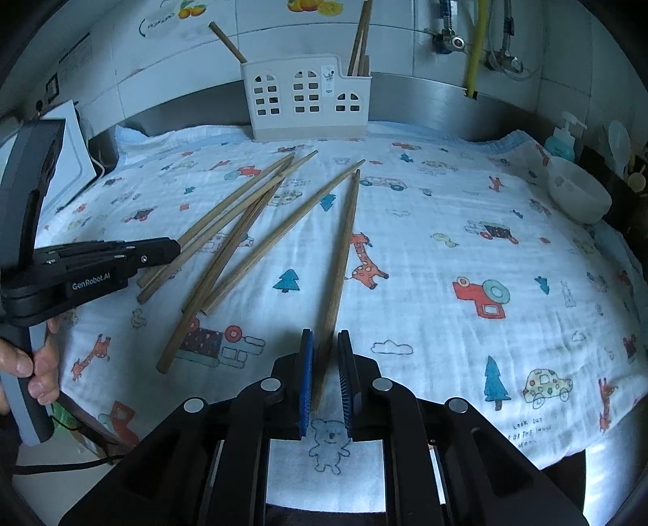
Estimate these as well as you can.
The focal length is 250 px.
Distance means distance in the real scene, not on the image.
Distance, point <403, 74> to point <518, 400>?
approx. 20.5 inches
the depth at point <173, 102>?
approx. 14.2 inches
In terms of distance to the camera, which is greater: point <409, 106> or point <278, 282>?
point <409, 106>
